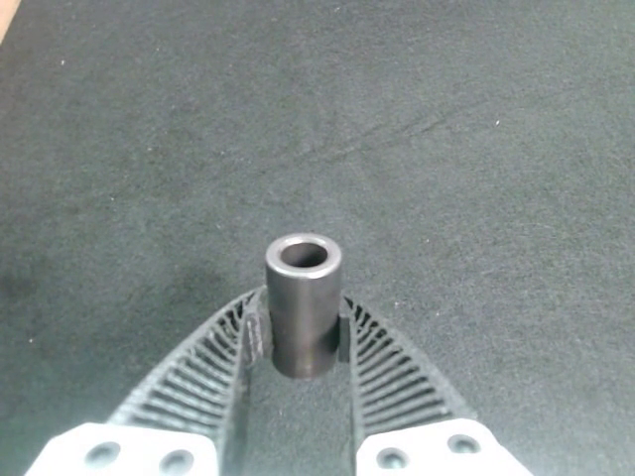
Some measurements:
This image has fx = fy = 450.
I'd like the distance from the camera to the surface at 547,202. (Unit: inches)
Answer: It's roughly 7.9 in from the lens.
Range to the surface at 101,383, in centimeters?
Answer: About 16.2 cm.
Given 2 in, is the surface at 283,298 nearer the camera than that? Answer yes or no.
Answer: no
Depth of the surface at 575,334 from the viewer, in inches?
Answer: About 6.9 in from the camera.
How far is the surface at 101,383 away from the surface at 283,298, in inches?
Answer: About 3.6 in, straight-line.
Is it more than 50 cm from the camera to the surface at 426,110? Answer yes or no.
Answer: no
